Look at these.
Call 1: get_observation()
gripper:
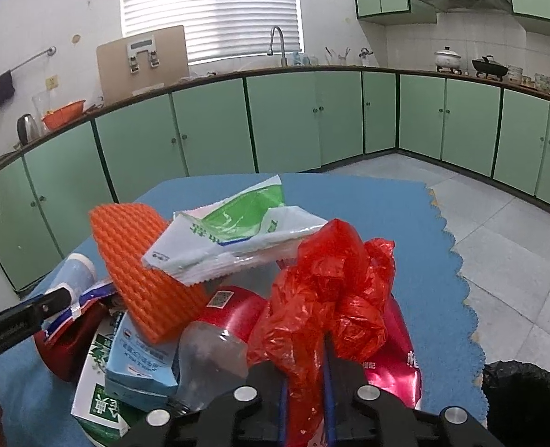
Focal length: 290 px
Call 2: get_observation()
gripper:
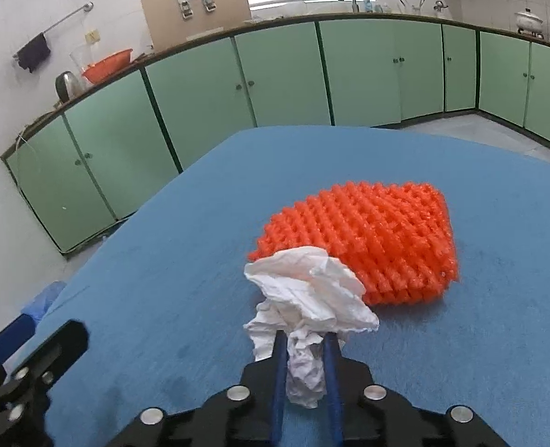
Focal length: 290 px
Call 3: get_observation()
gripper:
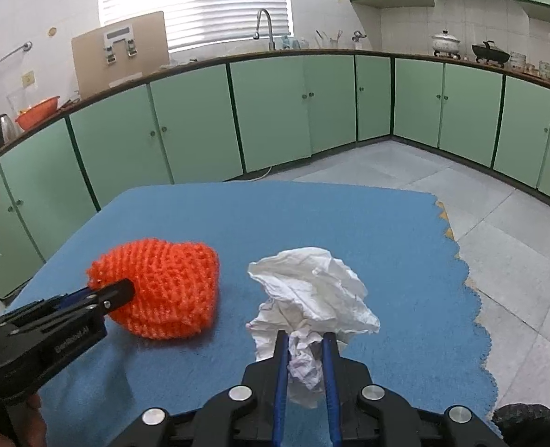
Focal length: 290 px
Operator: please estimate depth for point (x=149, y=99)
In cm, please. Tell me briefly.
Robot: Looking through the camera, point (x=149, y=99) is about 123.1 centimetres away.
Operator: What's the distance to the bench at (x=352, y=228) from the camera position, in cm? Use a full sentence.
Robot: The bench at (x=352, y=228) has a depth from the camera of 28.8 centimetres.
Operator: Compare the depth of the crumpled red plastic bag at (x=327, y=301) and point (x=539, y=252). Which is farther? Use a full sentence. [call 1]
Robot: Of the crumpled red plastic bag at (x=327, y=301) and point (x=539, y=252), the one sitting further away is point (x=539, y=252).
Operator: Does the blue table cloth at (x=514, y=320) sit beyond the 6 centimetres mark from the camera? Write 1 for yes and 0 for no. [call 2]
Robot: 1
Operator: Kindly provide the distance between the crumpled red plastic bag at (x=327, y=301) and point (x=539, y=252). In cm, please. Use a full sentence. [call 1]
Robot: The distance of the crumpled red plastic bag at (x=327, y=301) from point (x=539, y=252) is about 149.5 centimetres.
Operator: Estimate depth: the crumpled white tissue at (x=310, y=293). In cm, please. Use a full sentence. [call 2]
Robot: Measured from the camera, the crumpled white tissue at (x=310, y=293) is 11.7 centimetres away.
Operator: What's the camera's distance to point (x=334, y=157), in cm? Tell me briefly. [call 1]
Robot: The depth at point (x=334, y=157) is 202.5 centimetres.
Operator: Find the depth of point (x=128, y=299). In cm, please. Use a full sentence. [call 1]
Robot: Seen from the camera, point (x=128, y=299) lies at a depth of 17.4 centimetres.
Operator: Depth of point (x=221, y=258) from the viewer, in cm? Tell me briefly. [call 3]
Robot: The camera is separated from point (x=221, y=258) by 27.9 centimetres.
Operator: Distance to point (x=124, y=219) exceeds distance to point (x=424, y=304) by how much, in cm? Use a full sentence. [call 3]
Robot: The depth offset of point (x=124, y=219) relative to point (x=424, y=304) is 21.7 centimetres.
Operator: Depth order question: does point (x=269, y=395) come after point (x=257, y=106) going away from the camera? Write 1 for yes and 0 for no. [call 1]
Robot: 0
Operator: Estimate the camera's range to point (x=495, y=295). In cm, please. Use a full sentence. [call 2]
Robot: From where the picture was taken, point (x=495, y=295) is about 13.1 centimetres away.
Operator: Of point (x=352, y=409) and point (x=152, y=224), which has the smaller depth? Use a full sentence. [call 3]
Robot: Comparing how far point (x=352, y=409) and point (x=152, y=224) are from the camera, the nearer is point (x=352, y=409).
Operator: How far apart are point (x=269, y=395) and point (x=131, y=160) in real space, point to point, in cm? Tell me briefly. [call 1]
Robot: Point (x=269, y=395) and point (x=131, y=160) are 155.6 centimetres apart.
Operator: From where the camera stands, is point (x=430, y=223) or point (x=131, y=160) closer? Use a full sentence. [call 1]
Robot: Comparing point (x=430, y=223) with point (x=131, y=160), the nearer to the camera is point (x=430, y=223).
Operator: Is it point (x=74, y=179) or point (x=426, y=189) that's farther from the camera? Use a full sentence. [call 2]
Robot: Comparing point (x=426, y=189) and point (x=74, y=179), the more distant object is point (x=74, y=179).
